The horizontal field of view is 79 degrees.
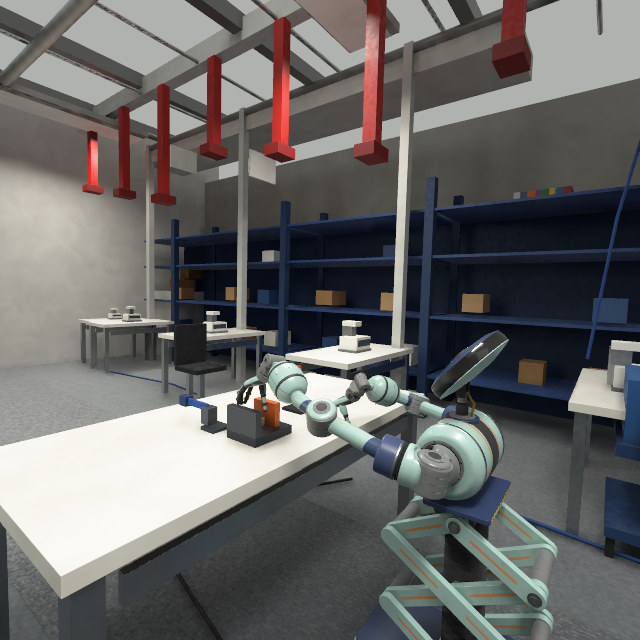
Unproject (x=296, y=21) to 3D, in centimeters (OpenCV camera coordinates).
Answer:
(-22.7, -287.8, 370.7)

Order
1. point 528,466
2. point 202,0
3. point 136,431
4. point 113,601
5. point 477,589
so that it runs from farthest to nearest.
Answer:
point 202,0 > point 528,466 > point 113,601 > point 136,431 > point 477,589

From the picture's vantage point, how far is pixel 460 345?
15.940 feet

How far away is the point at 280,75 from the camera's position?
139.75 inches

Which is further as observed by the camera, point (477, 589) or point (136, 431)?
point (136, 431)

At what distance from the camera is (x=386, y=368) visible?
12.261 ft

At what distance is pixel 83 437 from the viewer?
4.754ft

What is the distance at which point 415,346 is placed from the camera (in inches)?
186.57

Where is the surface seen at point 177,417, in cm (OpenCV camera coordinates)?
(-63.1, 43.2, 170.3)

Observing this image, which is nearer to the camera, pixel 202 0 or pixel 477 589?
pixel 477 589

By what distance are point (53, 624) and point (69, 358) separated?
636.7cm

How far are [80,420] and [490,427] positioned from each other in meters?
4.024

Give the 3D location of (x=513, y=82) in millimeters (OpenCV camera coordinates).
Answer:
(2027, -2488, 4027)

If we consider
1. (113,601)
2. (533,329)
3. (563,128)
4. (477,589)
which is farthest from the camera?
(563,128)

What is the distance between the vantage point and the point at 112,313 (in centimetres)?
682.2

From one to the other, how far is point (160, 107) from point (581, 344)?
5.596 m

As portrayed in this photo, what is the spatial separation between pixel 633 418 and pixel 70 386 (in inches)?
232.80

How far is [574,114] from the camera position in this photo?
460.0cm

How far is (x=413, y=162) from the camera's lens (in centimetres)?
583.3

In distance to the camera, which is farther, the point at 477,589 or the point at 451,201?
the point at 451,201

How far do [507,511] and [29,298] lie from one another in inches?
295.19

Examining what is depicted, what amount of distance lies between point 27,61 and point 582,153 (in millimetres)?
6390

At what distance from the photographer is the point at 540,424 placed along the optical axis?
4.136 metres
